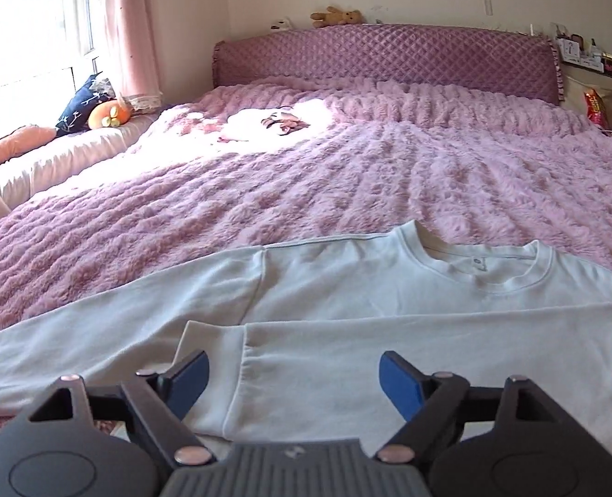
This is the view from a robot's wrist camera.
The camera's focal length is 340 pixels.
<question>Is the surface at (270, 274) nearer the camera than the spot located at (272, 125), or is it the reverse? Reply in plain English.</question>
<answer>Pretty sure it's the surface at (270, 274).</answer>
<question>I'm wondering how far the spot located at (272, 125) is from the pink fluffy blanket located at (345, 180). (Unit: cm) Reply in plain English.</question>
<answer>Estimated: 70.6 cm.</answer>
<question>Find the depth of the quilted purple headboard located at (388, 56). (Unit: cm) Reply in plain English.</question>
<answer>I'd estimate 164.1 cm.</answer>
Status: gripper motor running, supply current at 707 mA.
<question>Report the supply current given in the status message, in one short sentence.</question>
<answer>The supply current is 707 mA.</answer>
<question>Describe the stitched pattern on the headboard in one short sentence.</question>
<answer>The headboard has a quilted diamond pattern.</answer>
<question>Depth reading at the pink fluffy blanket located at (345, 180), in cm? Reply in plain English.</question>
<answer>The depth is 64.6 cm.</answer>
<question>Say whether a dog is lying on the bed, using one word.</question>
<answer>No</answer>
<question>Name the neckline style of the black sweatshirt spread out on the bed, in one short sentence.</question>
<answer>The sweatshirt is white rather than black, and it has a round crew neckline.</answer>
